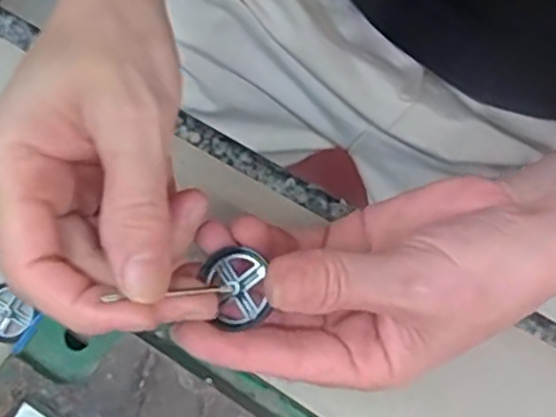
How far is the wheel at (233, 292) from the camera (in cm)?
22.5
